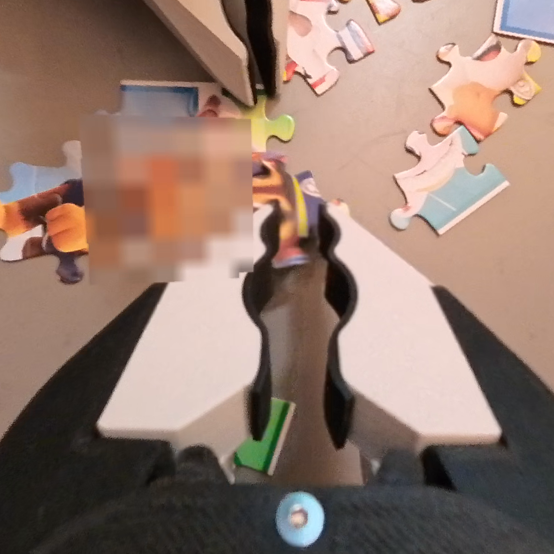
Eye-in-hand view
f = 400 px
1. Camera-to-group at (20,213) range? [cm] Format: JSON
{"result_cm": 17.7}
2. Quick one: depth of the spot at pixel (152,488)? [cm] Format: JSON
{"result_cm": 6.0}
3. Estimate, in the real 3D scene, the distance from the spot at pixel (423,245) to the spot at pixel (152,488). [cm] Format: JSON
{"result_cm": 14.3}
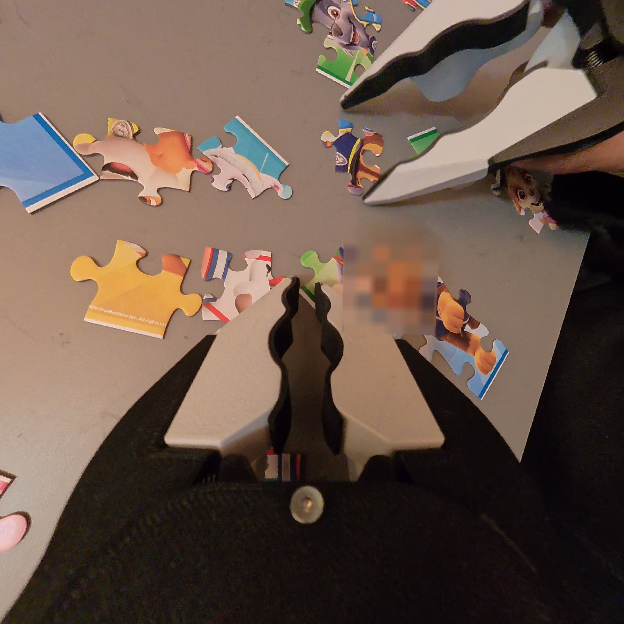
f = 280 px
4. Camera-to-grey table at (158,50) range? [cm] Format: JSON
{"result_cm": 15.2}
5. Quick one: depth of the spot at pixel (61,164)? [cm] Format: JSON
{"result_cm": 12.8}
6. Estimate, in the real 3D scene, the distance from the grey table at (158,50) to the spot at pixel (73,259). [cm] Format: JSON
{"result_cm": 12.3}
